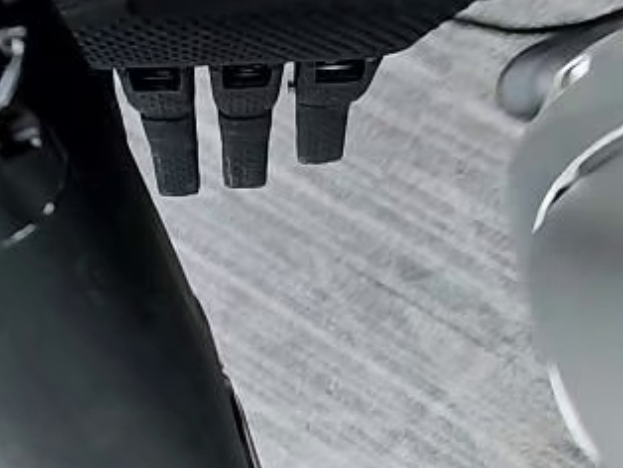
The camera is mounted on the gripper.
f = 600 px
Work out how far the spot at pixel (433, 50) is from the spot at pixel (189, 348). Answer in cm. Number only.
56.2
How far are the spot at pixel (375, 455) and the spot at pixel (389, 42) from each other, in cm? Number only.
71.1
Which sits in front relative to the camera, the spot at pixel (389, 42) or the spot at pixel (433, 50)?
spot at pixel (389, 42)
The spot at pixel (189, 348) — depth, in cm? Number only.
8.3
Estimate depth: the spot at pixel (375, 455). Answer in cm. Number only.
73.1
Need depth of the spot at pixel (217, 233) from the camera. Answer in cm. Number only.
70.8
What depth would a depth sensor at the camera report for the spot at pixel (102, 290), in cm? Number only.
6.9
